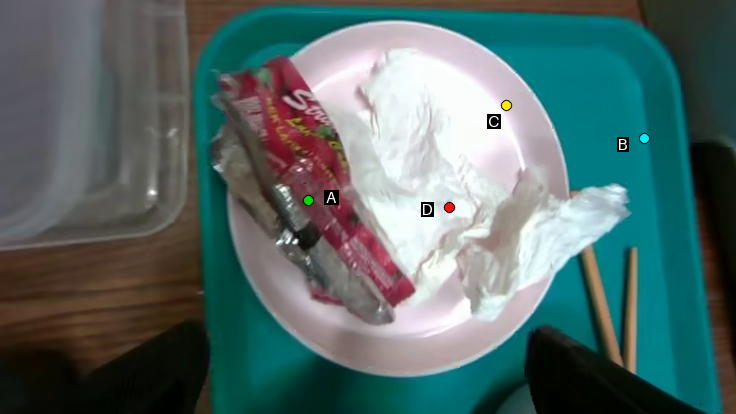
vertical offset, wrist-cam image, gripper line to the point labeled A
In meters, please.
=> Moving 0.011 m up aligns it.
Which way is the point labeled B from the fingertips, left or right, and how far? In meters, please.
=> It's 0.192 m right.
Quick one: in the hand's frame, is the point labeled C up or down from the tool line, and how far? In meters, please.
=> You need 0.031 m up.
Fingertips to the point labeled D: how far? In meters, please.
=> 0.134 m in a straight line.
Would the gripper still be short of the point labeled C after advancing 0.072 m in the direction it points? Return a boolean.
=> true
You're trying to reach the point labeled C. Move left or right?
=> Hmm, right.
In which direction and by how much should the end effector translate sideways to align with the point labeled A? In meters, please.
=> It comes to 0.023 m left.
